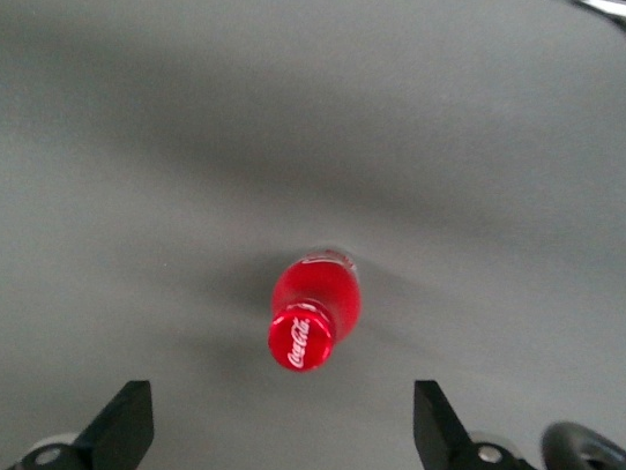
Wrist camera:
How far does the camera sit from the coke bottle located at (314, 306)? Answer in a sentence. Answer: From the look of it, the coke bottle located at (314, 306) is 18.0 cm from the camera.
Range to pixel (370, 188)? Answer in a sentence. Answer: From the viewpoint of this photo, pixel (370, 188) is 35.4 cm away.
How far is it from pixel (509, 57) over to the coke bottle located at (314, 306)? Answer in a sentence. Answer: The vector from pixel (509, 57) to the coke bottle located at (314, 306) has a length of 27.7 cm.
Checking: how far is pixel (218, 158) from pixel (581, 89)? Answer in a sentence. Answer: The vector from pixel (218, 158) to pixel (581, 89) has a length of 28.7 cm.
